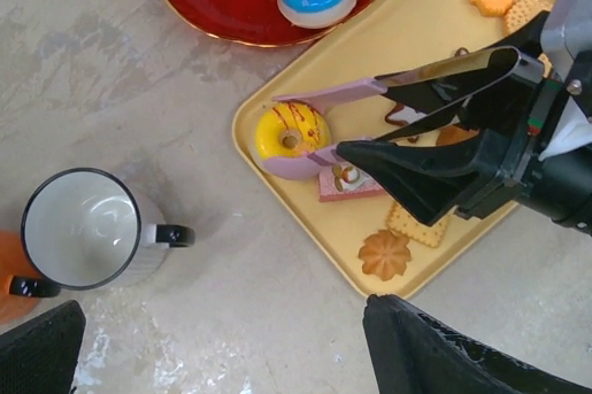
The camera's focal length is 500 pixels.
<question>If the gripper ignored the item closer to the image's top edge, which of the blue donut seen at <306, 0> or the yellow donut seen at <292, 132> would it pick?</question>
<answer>the yellow donut</answer>
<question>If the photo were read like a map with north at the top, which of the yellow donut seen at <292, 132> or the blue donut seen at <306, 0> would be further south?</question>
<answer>the yellow donut</answer>
